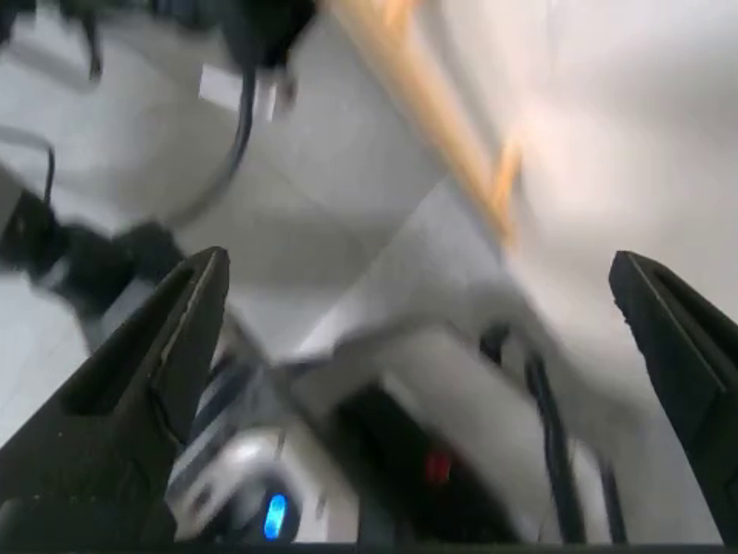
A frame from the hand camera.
### i need the depth for the spot at pixel [442, 505]
Report lengths in centimetres. Number only.
59

### The spot at pixel [231, 367] and the spot at pixel [466, 523]: which is further from the camera?
spot at pixel [466, 523]

### Roughly how far is the spot at pixel [521, 513] from the spot at pixel [545, 480] in the actual scene, in centimetres? Number only.
5

### What's the distance to the spot at pixel [689, 508] from the camera position, in centimetres? Number only.
60

